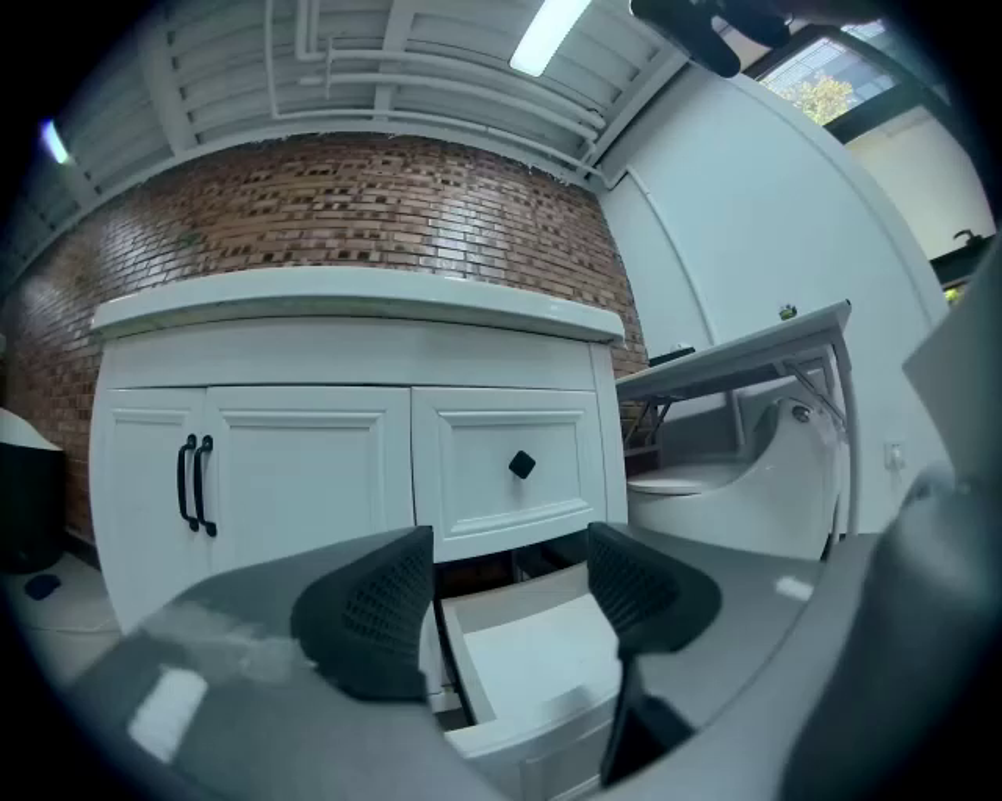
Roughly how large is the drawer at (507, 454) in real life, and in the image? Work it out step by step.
True span ~ 21.8 cm
Endpoints: (503, 389), (513, 547)
Apparent span = sqrt((513 - 503)**2 + (547 - 389)**2) = 158 px
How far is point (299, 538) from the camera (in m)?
0.20
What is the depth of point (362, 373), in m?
0.26
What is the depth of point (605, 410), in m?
0.38
